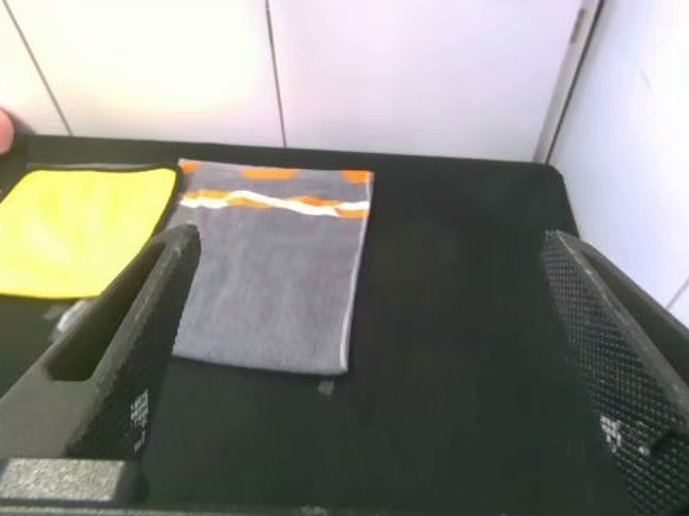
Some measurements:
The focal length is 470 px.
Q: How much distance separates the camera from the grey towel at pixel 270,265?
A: About 58.2 cm.
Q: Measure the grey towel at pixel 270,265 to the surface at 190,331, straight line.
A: About 12.7 cm.
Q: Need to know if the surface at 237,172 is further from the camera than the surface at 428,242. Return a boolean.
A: True
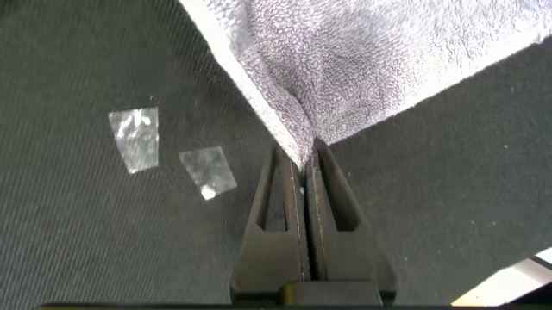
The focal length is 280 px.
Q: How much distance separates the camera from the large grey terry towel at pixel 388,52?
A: About 12.7 cm.
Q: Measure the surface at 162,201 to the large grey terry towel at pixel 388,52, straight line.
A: About 13.0 cm.
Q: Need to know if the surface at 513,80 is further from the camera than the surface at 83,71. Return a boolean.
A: True
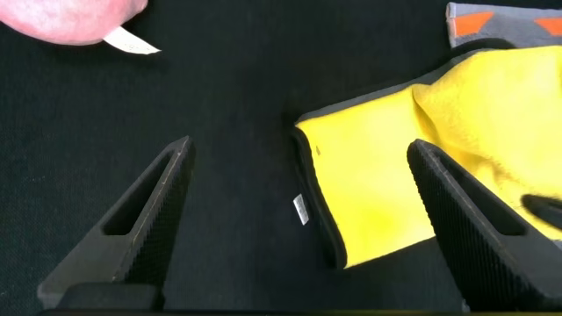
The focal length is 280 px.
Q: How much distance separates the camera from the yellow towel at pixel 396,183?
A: About 25.5 cm.
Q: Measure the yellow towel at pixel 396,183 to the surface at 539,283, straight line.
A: About 20.0 cm.
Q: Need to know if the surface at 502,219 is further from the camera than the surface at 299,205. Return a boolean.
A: False
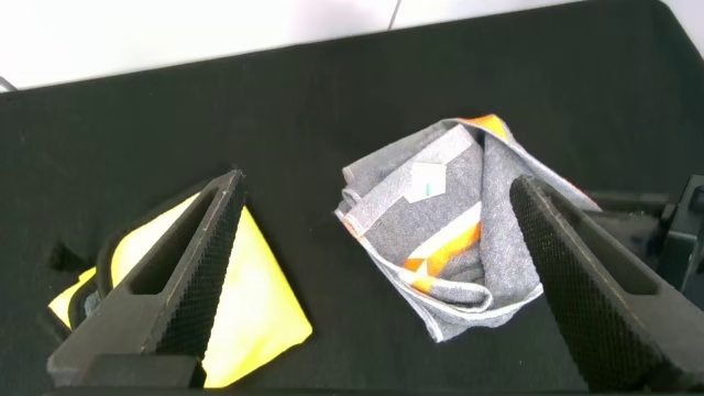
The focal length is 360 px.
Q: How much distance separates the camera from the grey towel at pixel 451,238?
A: About 32.8 cm.
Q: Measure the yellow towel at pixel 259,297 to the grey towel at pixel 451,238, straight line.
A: About 17.8 cm.
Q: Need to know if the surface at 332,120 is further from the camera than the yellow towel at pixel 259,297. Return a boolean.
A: True
